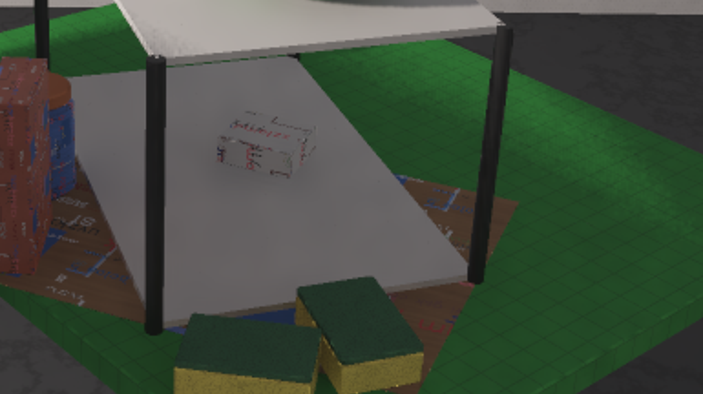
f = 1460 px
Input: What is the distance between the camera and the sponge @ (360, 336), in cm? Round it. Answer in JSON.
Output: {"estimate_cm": 117}
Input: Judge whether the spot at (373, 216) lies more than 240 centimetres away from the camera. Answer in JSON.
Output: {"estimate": false}
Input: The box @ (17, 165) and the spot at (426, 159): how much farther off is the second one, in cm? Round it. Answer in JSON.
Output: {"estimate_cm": 29}
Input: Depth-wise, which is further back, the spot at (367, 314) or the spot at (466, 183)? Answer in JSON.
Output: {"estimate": "spot at (466, 183)"}
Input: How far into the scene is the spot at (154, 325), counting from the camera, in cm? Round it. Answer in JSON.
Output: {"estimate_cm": 120}
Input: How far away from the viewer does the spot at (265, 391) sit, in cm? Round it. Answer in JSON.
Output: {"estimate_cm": 112}
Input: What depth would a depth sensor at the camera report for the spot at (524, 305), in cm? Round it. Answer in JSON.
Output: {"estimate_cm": 129}
